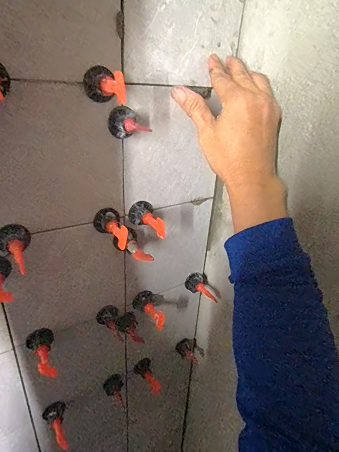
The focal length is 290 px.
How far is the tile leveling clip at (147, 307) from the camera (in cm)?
43.3
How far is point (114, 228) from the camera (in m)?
0.321
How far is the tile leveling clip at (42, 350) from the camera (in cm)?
35.3
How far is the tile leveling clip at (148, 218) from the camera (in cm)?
36.8
